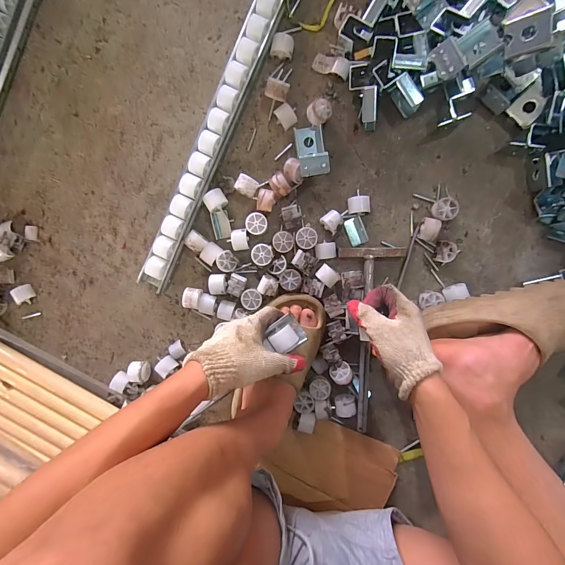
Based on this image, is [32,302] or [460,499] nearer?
[460,499]

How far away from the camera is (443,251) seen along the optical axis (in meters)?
0.497

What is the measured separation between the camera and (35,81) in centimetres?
53.5

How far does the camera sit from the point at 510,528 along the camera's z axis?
29.0cm

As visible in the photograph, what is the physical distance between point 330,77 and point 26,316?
0.675 m

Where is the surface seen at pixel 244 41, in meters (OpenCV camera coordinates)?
(-0.057, -0.357, 0.471)

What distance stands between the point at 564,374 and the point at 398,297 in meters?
0.350

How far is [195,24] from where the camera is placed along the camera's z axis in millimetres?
511

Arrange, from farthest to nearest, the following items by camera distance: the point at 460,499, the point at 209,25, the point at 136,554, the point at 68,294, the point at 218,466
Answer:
1. the point at 68,294
2. the point at 209,25
3. the point at 460,499
4. the point at 218,466
5. the point at 136,554

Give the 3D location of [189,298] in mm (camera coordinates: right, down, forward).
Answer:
(-153, 27, 521)

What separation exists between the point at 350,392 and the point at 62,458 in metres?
0.401

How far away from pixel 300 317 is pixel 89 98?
0.510 m

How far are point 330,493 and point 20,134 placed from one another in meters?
0.815

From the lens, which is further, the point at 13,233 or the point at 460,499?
the point at 13,233

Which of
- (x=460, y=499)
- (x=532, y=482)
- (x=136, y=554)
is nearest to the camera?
(x=136, y=554)

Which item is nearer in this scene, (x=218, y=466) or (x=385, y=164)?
(x=218, y=466)

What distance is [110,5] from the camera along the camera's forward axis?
51.4cm

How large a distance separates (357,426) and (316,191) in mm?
392

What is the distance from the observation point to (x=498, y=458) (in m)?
0.388

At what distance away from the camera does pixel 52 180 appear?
55.3 cm

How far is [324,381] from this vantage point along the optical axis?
53.0cm

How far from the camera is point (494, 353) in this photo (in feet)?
1.379

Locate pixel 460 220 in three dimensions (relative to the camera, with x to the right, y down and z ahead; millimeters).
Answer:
(287, -100, 512)
